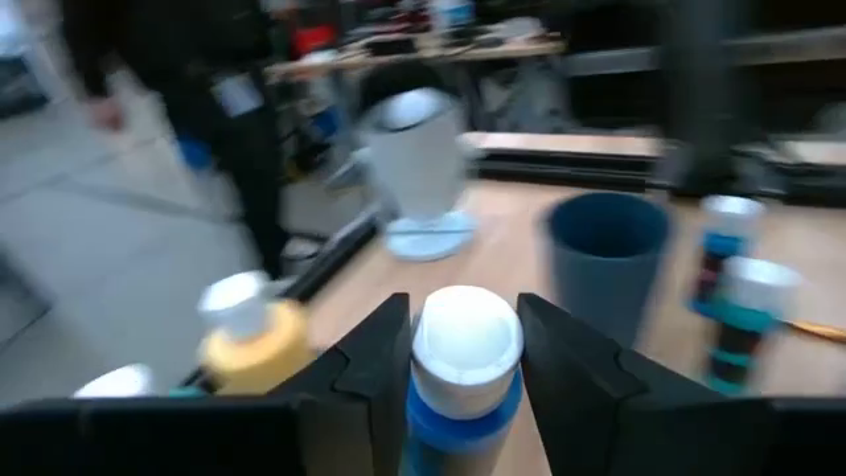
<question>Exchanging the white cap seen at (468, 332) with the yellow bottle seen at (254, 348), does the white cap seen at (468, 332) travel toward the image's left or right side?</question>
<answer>Left</answer>
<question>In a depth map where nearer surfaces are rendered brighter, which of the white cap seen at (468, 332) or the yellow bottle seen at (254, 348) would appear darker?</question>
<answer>The yellow bottle</answer>
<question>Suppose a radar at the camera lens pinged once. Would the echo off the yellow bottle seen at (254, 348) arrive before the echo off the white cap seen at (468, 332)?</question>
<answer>No</answer>
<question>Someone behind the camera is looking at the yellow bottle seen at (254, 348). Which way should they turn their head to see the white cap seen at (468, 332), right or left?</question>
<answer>Right</answer>
